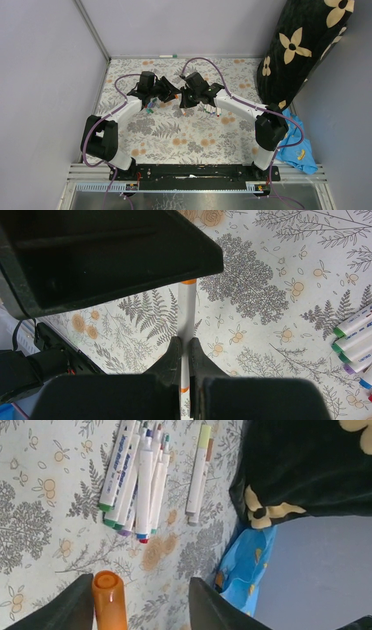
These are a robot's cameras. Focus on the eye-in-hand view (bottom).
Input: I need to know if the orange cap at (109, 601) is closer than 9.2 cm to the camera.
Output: No
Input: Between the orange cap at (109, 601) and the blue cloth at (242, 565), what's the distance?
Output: The straight-line distance between the orange cap at (109, 601) and the blue cloth at (242, 565) is 55.7 cm.
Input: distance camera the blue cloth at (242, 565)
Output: The depth of the blue cloth at (242, 565) is 67.4 cm.
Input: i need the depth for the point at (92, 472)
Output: The depth of the point at (92, 472) is 31.1 cm.
